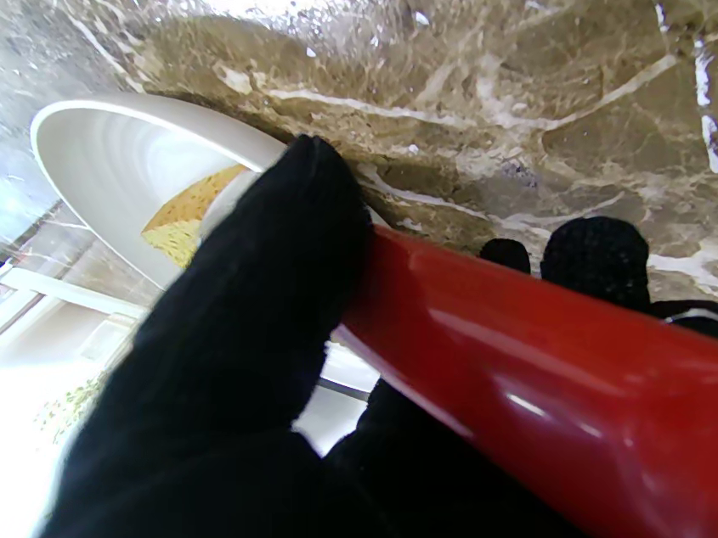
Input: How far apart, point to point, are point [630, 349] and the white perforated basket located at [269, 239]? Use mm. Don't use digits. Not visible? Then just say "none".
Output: none
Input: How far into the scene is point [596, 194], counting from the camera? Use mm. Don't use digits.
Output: One hundred fifty-eight millimetres.
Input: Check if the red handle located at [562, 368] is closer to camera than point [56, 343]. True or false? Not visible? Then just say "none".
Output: True.
